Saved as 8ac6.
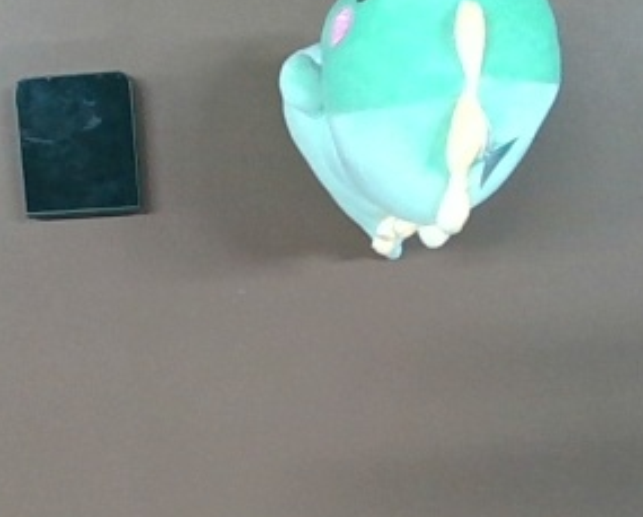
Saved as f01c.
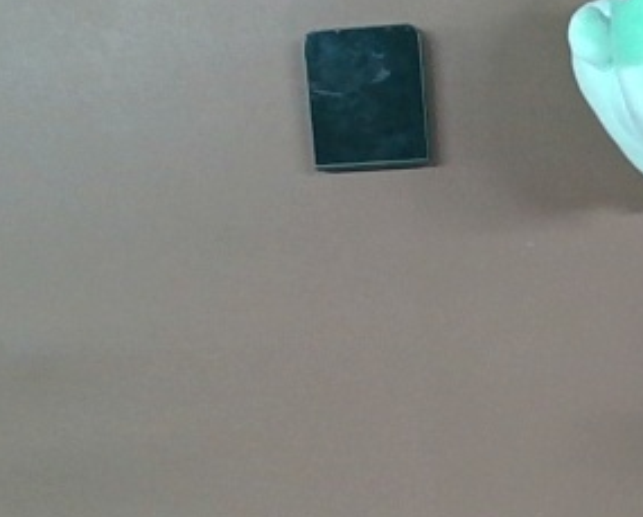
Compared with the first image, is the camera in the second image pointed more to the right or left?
left

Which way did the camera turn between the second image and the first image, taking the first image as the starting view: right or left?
left

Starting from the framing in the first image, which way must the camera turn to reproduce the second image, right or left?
left

